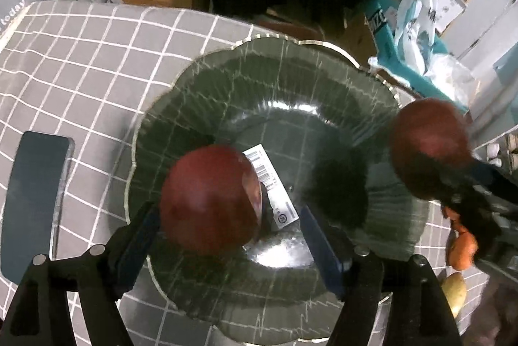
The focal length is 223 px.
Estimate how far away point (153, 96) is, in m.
0.20
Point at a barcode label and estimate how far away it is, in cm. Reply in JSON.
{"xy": [270, 183], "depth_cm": 18.7}
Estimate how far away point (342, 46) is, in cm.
49.6
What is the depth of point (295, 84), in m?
0.20
